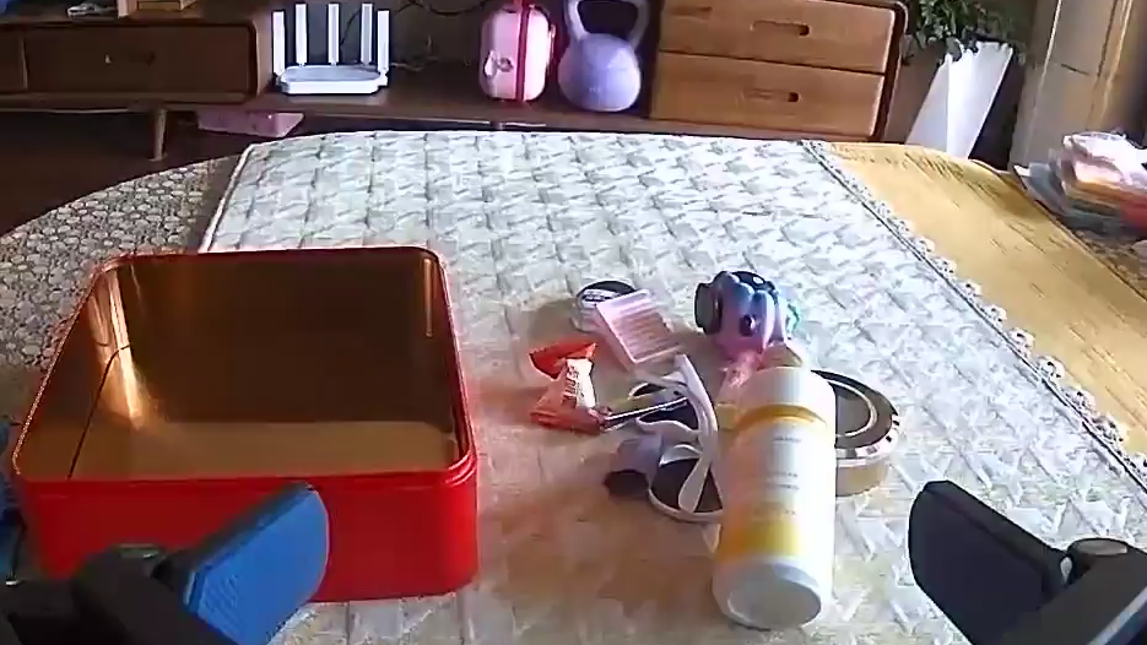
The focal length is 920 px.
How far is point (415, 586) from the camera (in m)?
0.332
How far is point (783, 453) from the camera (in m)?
0.354
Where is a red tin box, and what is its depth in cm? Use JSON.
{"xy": [210, 381], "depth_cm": 43.3}
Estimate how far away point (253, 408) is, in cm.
42.4
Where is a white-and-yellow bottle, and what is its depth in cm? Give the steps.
Position in the image: (775, 464)
Opposite edges: (719, 486), (833, 489)
Apparent size = sqrt((833 - 719)^2 + (489 - 486)^2) = 114 px
Real size ≈ 4.5 cm
Distance = focal length * real size / apparent size = 920 * 4.5 / 114 = 36.3 cm
